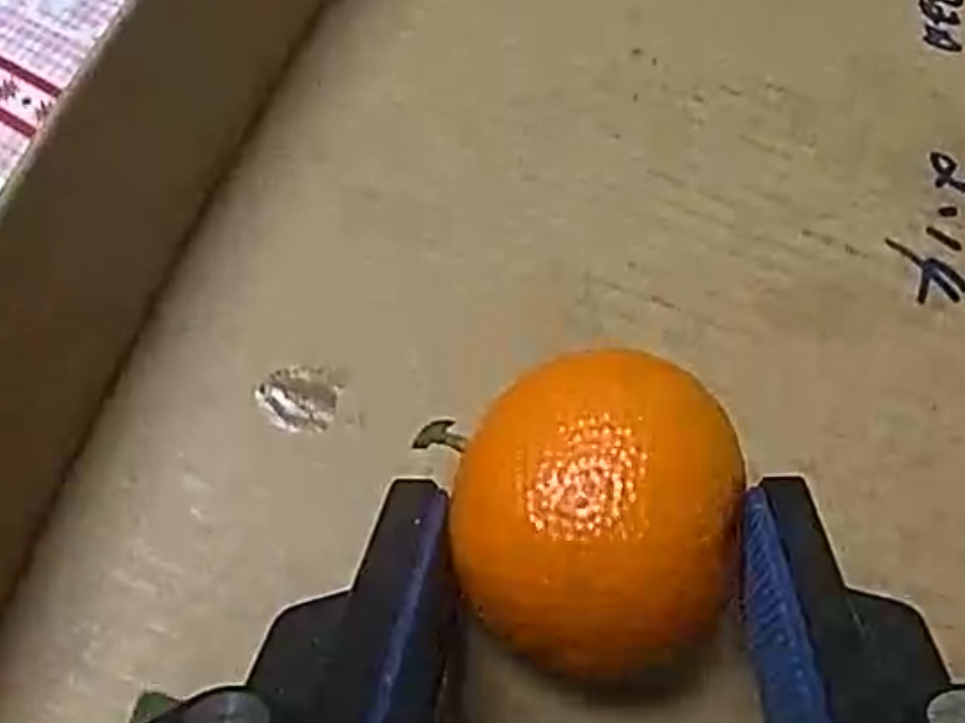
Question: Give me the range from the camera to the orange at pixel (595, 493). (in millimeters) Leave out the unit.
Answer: 105

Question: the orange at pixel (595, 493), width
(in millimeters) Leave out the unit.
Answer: 30

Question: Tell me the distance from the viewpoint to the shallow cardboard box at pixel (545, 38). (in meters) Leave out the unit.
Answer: 0.171

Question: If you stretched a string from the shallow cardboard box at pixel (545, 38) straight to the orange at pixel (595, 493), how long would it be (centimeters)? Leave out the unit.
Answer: 8.7

